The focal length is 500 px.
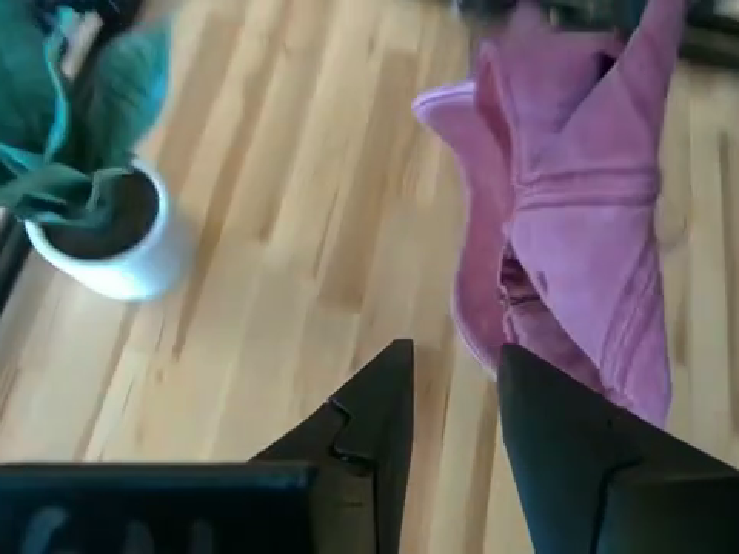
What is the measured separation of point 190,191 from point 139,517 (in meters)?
0.46

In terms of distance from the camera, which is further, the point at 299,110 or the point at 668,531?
the point at 299,110

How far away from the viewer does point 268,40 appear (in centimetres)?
51.9

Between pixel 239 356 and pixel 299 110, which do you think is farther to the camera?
pixel 299 110

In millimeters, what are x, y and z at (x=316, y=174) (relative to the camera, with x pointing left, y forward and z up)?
(48, 475, 96)

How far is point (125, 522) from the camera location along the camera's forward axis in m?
0.04

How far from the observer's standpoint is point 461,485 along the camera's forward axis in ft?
1.30

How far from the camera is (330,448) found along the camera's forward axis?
0.204 ft

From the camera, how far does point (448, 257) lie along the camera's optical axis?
0.46m

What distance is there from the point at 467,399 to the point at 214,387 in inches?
8.13

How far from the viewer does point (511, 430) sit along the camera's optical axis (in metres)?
0.09

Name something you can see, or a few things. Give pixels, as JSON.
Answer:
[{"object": "hat", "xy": [579, 231]}]

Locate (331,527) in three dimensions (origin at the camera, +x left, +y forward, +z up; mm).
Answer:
(3, 39, -20)

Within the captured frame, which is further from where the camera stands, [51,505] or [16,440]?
[16,440]

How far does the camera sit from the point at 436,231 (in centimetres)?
46.4

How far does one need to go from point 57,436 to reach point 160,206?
0.19 m

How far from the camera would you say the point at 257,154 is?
47.8 centimetres

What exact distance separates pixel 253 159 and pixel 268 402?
8.73 inches
